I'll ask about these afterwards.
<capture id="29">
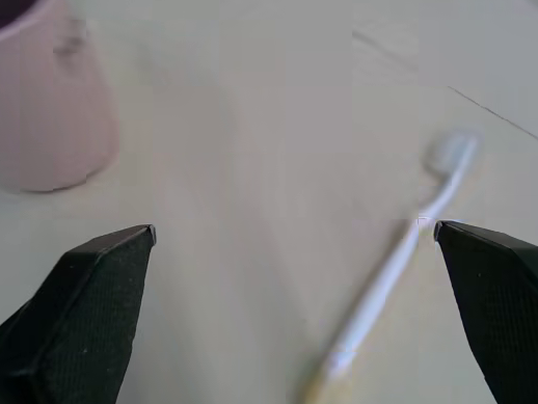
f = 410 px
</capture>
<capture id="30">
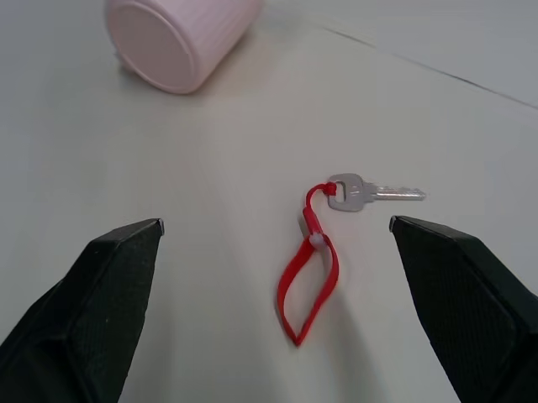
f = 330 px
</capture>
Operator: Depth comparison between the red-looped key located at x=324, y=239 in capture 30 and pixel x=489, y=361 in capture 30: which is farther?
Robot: The red-looped key located at x=324, y=239 in capture 30.
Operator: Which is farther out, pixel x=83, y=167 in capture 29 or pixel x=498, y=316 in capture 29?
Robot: Pixel x=83, y=167 in capture 29.
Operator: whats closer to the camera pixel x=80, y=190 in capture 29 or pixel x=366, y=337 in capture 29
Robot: Pixel x=366, y=337 in capture 29.
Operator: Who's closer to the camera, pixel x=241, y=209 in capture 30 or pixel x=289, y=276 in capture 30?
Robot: Pixel x=289, y=276 in capture 30.
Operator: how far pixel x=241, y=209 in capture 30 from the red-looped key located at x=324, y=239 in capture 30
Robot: 4.4 centimeters.
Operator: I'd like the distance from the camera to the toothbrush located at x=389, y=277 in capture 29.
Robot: 20.1 centimeters.
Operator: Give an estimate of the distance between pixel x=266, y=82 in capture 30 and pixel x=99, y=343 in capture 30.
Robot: 20.4 centimeters.
